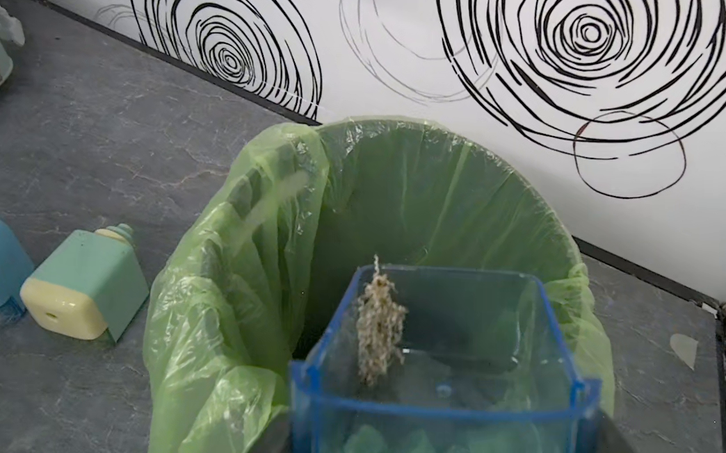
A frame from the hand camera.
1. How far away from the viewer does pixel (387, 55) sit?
567 mm
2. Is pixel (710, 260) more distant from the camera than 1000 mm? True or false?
False
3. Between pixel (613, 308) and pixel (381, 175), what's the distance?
365 mm
